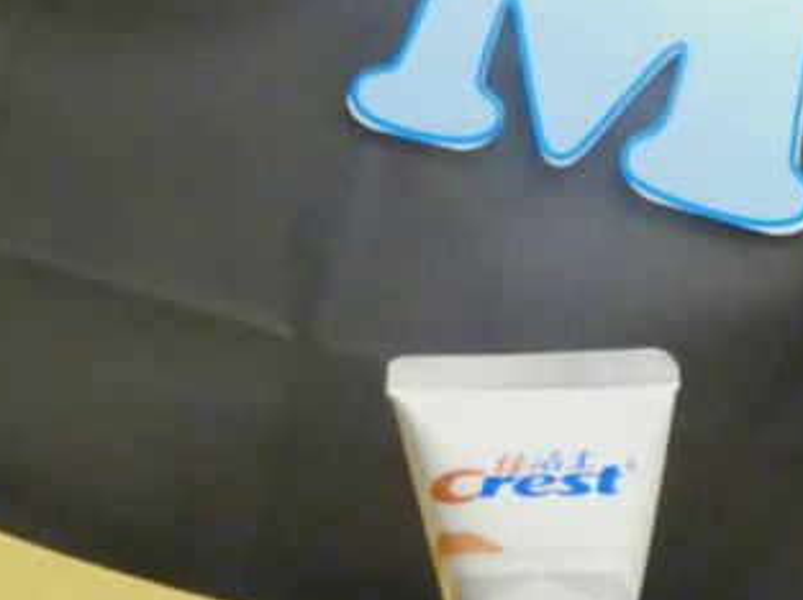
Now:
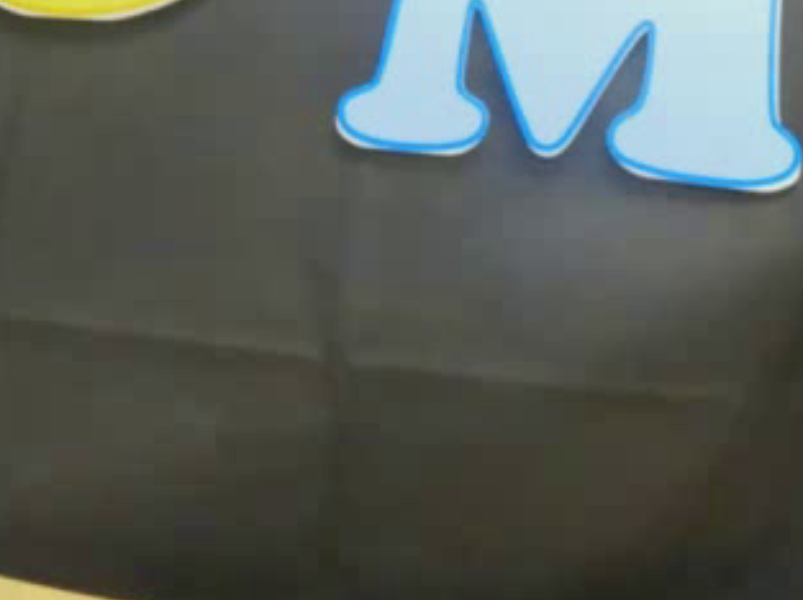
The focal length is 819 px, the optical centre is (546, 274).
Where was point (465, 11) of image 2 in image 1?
[498, 6]
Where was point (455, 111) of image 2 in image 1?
[470, 105]
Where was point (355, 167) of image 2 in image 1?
[360, 148]
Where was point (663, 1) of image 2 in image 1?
[700, 25]
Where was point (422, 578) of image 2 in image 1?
[353, 572]
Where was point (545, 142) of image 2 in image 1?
[557, 150]
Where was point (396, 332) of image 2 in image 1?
[370, 320]
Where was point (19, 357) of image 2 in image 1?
out of view
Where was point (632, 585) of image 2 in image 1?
out of view
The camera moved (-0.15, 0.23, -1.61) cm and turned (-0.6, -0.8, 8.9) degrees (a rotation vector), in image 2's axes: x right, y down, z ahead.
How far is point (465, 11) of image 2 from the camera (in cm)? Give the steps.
Same point in image 1: (498, 6)
Lens distortion: too large to triangulate
Depth by eye ≈ 70.4 cm
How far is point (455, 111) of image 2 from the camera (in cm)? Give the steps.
Same point in image 1: (470, 105)
Lens distortion: too large to triangulate
Depth by eye ≈ 70.7 cm
